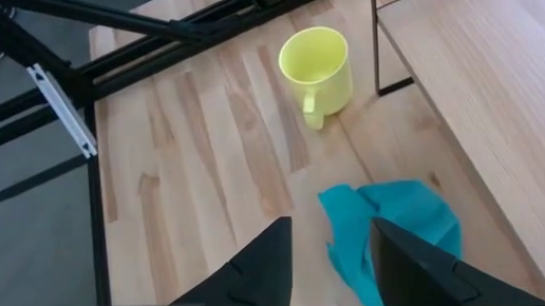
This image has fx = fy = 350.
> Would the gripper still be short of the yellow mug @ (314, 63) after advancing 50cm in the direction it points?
No.
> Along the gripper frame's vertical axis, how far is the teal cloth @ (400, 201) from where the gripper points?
97mm down.
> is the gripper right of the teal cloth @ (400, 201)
No.
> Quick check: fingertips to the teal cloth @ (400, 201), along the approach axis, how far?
226mm.
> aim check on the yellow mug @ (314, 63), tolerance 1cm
No.
